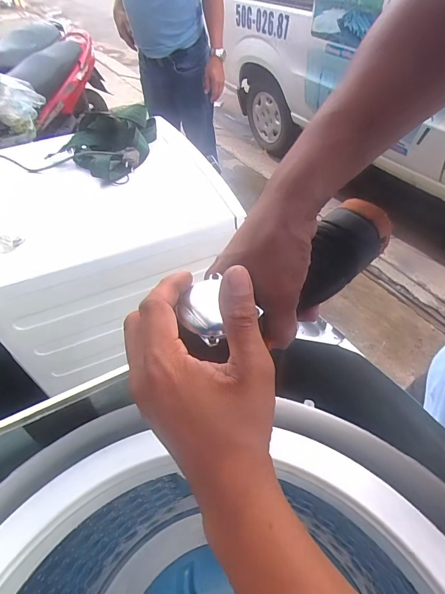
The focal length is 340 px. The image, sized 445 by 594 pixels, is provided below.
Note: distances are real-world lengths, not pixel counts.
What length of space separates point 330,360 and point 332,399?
48 millimetres

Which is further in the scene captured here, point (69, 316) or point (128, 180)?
point (128, 180)

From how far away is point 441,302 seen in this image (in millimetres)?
1564

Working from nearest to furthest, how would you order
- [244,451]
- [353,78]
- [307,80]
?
[244,451] → [353,78] → [307,80]

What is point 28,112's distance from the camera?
1.516m

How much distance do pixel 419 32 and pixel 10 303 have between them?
659mm

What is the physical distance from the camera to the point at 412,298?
158.0cm

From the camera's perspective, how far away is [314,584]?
16.3 centimetres

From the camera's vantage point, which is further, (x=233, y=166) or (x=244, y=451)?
(x=233, y=166)

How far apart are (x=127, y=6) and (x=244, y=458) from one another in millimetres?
1981

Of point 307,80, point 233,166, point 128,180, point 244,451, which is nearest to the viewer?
point 244,451

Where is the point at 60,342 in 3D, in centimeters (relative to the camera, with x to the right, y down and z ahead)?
(-33.3, 9.4, 71.1)

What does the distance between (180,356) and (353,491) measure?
0.859ft

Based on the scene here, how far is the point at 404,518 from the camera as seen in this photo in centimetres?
32.7

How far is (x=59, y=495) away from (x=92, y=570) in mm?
316

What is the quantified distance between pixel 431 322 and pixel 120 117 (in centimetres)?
142.4

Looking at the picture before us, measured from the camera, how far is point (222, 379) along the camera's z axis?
19.9 cm

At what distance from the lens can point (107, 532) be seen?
55.5 cm

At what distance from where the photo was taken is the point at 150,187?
2.636ft

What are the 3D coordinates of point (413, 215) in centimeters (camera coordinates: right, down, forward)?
(98.3, -41.8, 177.7)

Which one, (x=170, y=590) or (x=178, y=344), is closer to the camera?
(x=178, y=344)

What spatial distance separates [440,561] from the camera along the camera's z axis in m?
0.307

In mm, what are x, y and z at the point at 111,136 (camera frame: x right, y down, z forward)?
(-286, -414, 888)
